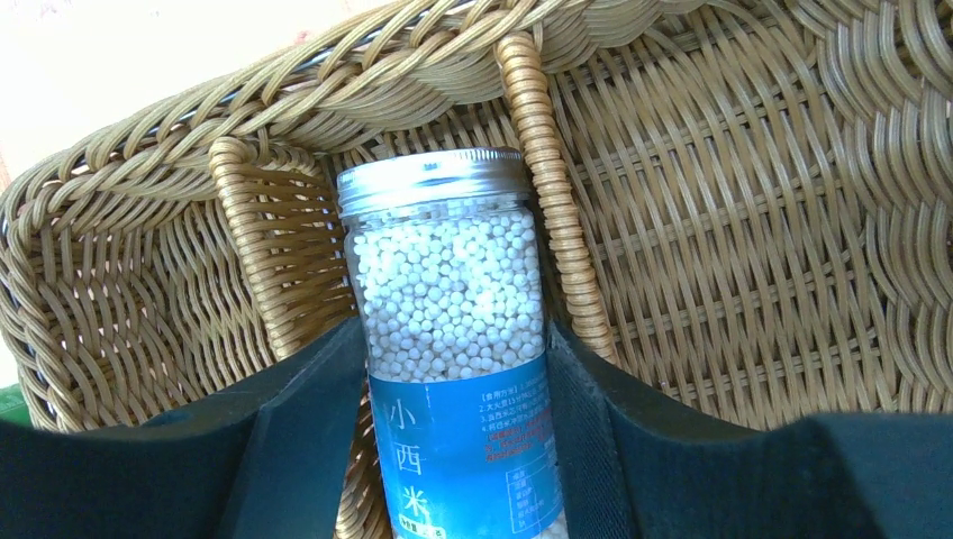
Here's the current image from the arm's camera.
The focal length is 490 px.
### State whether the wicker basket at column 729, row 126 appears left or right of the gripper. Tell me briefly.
Going by the photo, right.

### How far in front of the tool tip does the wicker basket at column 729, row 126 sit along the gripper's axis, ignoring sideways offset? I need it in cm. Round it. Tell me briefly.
5 centimeters more.

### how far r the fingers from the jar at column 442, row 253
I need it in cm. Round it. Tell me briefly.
3 centimeters, roughly.

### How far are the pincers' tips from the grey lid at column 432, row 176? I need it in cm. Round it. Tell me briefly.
About 5 centimeters from the grey lid at column 432, row 176.

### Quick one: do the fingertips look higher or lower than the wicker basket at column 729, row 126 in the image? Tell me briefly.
In the image, the fingertips appear lower than the wicker basket at column 729, row 126.

